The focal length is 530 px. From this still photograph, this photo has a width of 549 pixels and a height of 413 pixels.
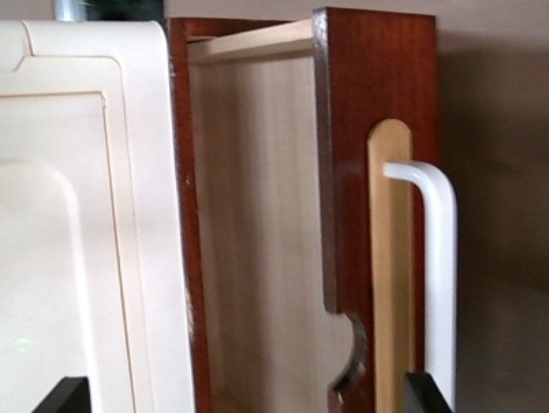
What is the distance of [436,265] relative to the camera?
0.802ft

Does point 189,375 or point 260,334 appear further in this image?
point 260,334

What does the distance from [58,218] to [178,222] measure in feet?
0.233

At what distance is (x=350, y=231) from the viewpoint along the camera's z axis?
25.0 centimetres

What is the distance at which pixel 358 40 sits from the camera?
233 millimetres

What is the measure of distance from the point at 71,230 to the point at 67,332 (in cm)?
6.0

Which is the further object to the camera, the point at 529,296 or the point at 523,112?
the point at 529,296

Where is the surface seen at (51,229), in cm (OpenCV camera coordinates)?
(-12.1, 1.2, 29.0)

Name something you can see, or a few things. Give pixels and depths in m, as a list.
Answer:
- white bar handle (439, 263): 0.243 m

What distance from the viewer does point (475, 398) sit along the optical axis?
424mm

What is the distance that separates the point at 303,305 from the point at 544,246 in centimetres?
16.9

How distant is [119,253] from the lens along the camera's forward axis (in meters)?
0.314

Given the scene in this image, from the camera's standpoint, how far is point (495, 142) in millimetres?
367

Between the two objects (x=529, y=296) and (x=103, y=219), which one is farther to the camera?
(x=529, y=296)

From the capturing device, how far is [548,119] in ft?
1.091

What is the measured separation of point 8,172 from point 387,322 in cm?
20.7

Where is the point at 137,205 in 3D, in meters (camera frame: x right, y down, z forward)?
(-0.081, -0.001, 0.314)

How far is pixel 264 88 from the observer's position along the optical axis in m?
0.366
